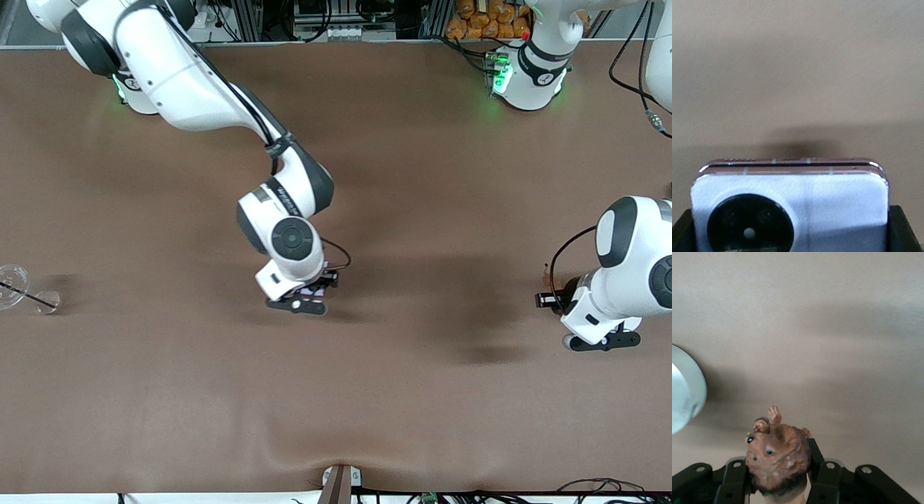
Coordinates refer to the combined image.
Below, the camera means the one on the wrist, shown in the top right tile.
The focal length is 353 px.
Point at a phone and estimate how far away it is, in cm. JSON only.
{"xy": [790, 234], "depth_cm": 12.6}
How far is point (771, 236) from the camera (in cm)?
12.6
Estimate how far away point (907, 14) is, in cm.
16.7
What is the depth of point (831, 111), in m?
0.174
